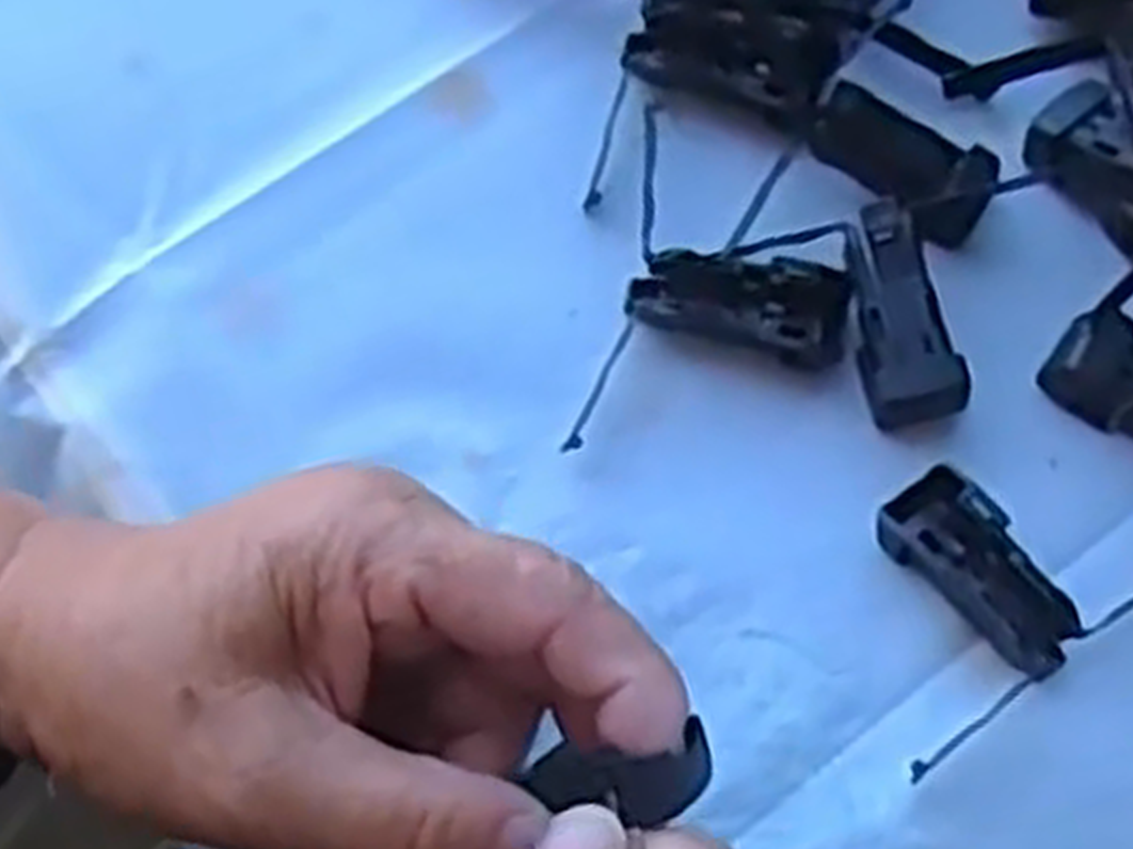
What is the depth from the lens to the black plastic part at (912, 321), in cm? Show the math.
Opposite edges: (861, 208), (939, 423)
Physical span parallel to the image plane: about 5.1 cm
Span in pixels = sqrt((939 - 861)^2 + (423 - 208)^2) = 229 px
Focal length: about 1630 px
Depth = focal length * physical span / span in pixels = 1630 * 5.1 / 229 = 36.3 cm
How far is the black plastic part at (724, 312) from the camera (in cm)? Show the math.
Opposite edges: (630, 282), (845, 336)
Physical span parallel to the image plane: about 5.0 cm
Span in pixels = sqrt((845 - 630)^2 + (336 - 282)^2) = 222 px
Depth = focal length * physical span / span in pixels = 1630 * 5.0 / 222 = 36.7 cm
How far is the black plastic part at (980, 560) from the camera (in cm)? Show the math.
Opposite edges: (884, 503), (1062, 666)
Physical span parallel to the image plane: about 5.2 cm
Span in pixels = sqrt((1062 - 884)^2 + (666 - 503)^2) = 241 px
Depth = focal length * physical span / span in pixels = 1630 * 5.2 / 241 = 35.2 cm
